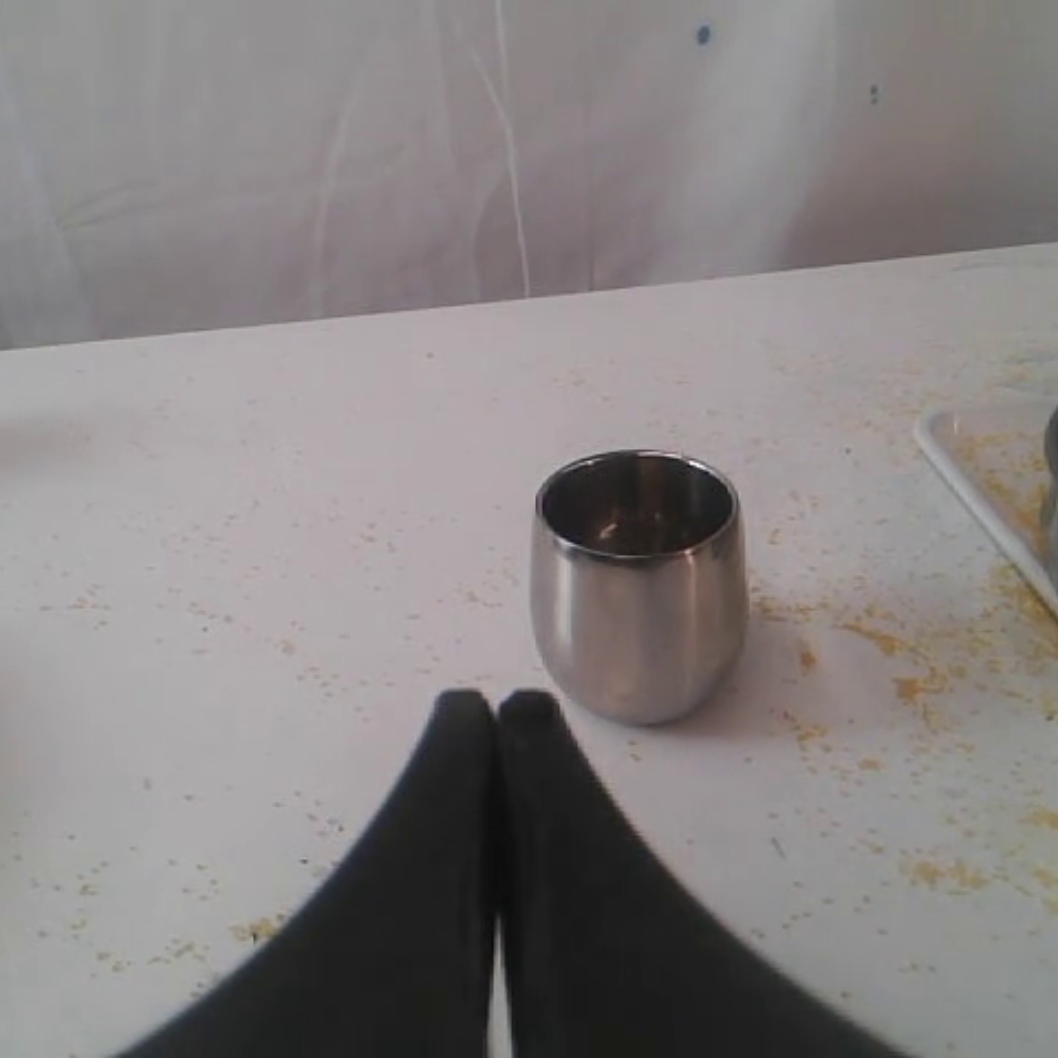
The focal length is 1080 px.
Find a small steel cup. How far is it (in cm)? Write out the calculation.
Position in the image: (638, 530)
Edge pixels: (640, 452), (640, 724)
Size in pixels = 724 - 452 = 272 px
Real size: about 9.3 cm
Depth = focal length * real size / size in pixels = 1080 * 9.3 / 272 = 36.9 cm
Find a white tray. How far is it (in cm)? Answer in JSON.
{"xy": [984, 450], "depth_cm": 51.1}
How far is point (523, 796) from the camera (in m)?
0.09
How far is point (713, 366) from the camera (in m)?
0.61
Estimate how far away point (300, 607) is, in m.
0.44
